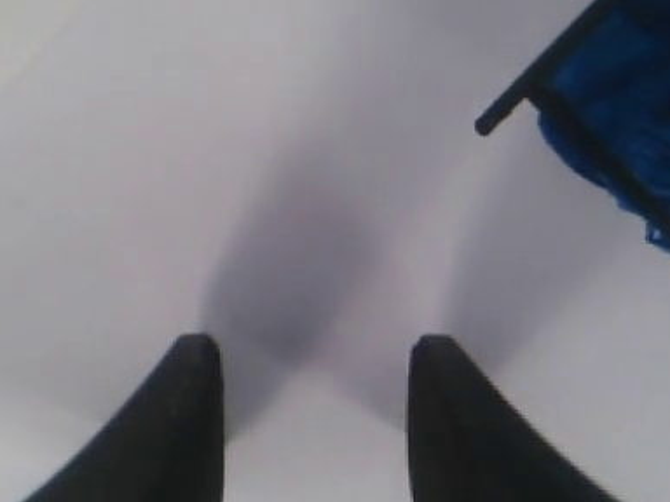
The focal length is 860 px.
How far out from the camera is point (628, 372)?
4.99 inches

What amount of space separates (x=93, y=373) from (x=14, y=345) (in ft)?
0.036

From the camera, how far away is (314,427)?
12.4cm

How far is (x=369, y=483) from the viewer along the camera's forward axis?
127mm

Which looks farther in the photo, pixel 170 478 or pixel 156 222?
pixel 156 222

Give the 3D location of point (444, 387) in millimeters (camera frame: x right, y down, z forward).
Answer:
(12, 16, 101)

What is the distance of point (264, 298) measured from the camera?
0.119m

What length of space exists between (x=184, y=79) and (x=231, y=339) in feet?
0.119

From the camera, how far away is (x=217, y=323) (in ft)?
0.391

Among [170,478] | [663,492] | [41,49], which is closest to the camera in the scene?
[170,478]

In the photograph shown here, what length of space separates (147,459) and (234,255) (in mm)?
37

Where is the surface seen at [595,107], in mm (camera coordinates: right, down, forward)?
(35, -20, 117)

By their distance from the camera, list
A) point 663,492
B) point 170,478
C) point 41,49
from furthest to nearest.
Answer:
point 663,492 > point 41,49 > point 170,478

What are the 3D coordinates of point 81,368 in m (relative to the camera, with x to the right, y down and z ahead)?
(-0.035, 0.016, 0.118)

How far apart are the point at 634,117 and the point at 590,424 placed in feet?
0.145

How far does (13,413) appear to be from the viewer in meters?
0.119

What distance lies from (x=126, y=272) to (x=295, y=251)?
0.023 m

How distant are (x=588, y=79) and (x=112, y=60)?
64 mm

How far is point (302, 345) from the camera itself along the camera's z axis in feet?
0.397

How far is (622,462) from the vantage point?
13.0cm

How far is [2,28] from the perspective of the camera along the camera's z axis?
0.107 meters

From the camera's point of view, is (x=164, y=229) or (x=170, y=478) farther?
(x=164, y=229)
